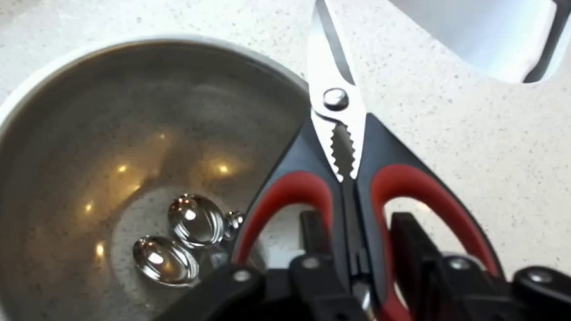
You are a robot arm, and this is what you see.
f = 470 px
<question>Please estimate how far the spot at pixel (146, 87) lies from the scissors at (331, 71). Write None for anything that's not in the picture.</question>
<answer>Approximately 120mm.</answer>
